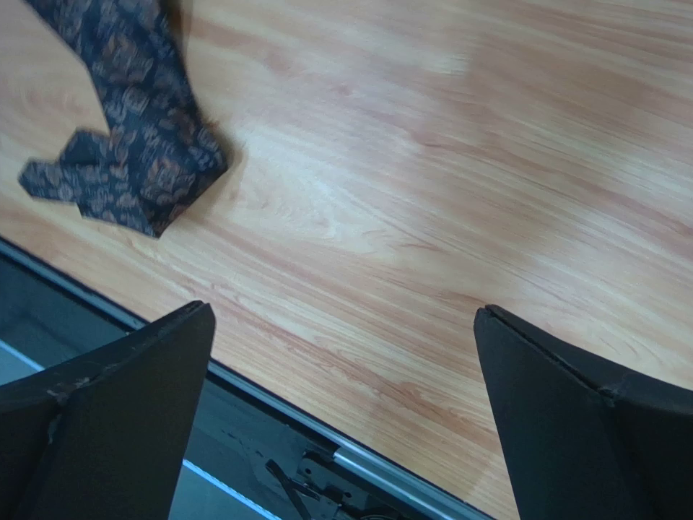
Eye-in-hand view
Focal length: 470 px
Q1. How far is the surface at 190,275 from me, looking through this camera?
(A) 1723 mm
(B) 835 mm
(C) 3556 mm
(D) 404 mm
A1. D

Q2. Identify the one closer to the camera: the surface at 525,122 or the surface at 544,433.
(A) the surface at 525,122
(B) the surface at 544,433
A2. B

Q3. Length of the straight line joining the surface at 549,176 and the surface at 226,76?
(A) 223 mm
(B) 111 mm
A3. A

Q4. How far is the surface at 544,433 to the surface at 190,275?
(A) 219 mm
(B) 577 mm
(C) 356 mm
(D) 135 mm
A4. C

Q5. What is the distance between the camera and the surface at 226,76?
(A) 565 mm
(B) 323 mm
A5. B

